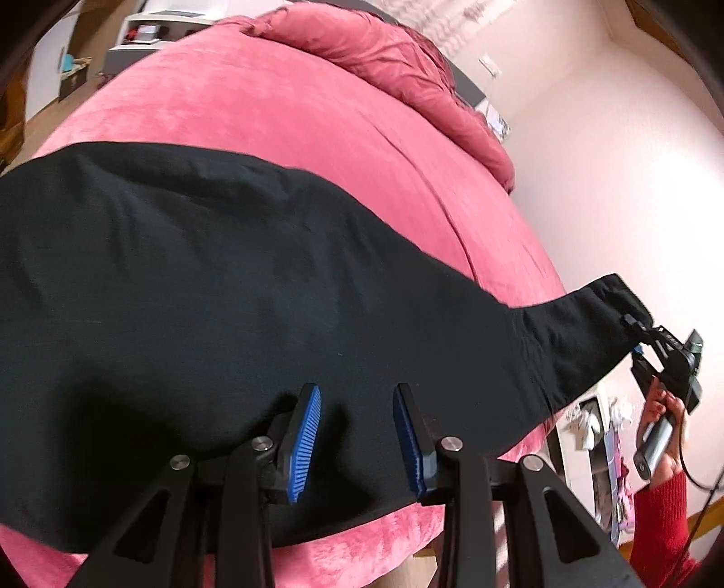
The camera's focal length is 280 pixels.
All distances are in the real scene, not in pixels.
What's the straight distance from the spot at pixel (433,167) over to the spot at pixel (159,113)? Use a full sentence. The distance from the spot at pixel (433,167) to the spot at pixel (159,113) is 21.3 inches.
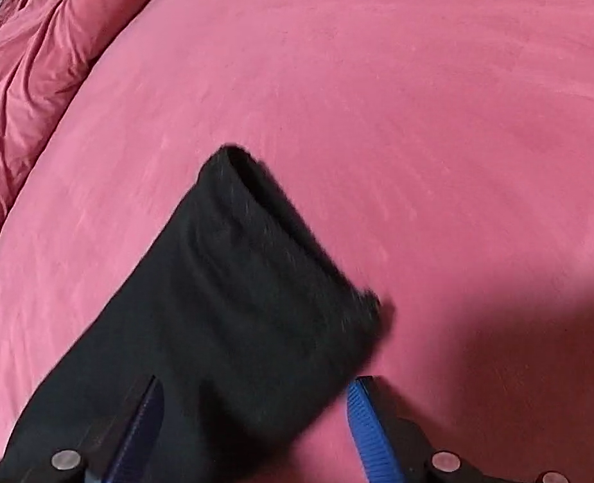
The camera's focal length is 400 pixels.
What's the straight distance from the spot at pixel (94,160) over to the spot at pixel (227,214)? Use a full sentence. The distance from the spot at pixel (94,160) to the spot at pixel (227,214) is 11.9 inches.
